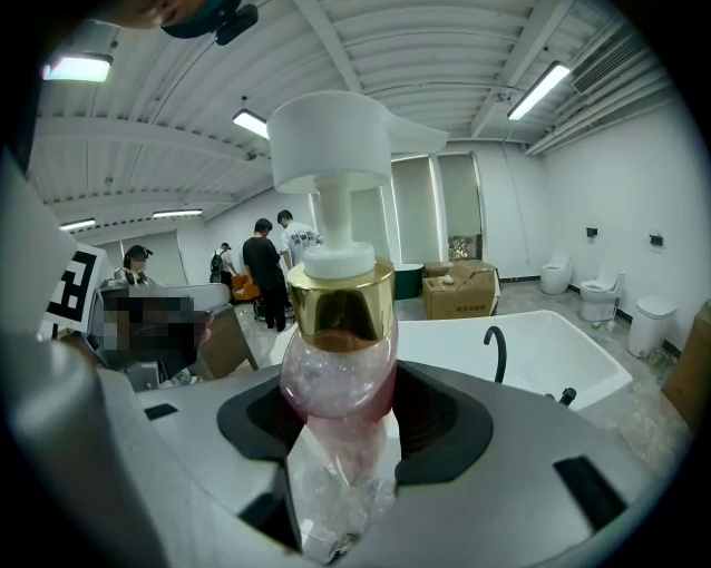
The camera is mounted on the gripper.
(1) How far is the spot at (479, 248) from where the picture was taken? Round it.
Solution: Looks like 255 cm.
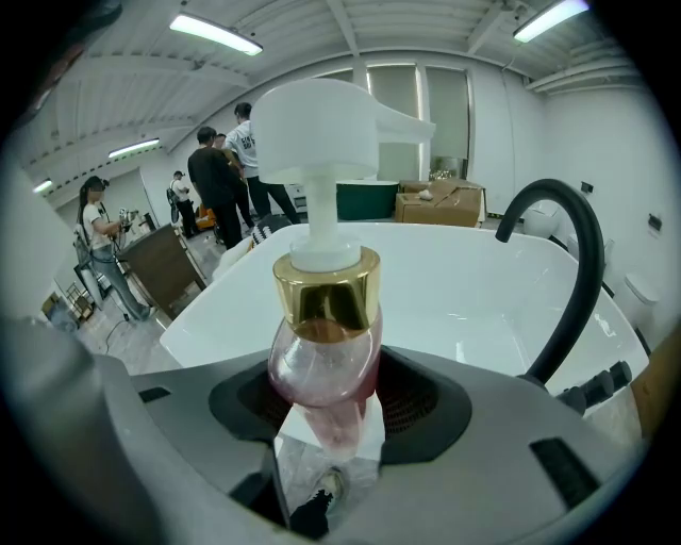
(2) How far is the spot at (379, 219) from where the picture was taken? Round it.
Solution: Looks like 216 cm.
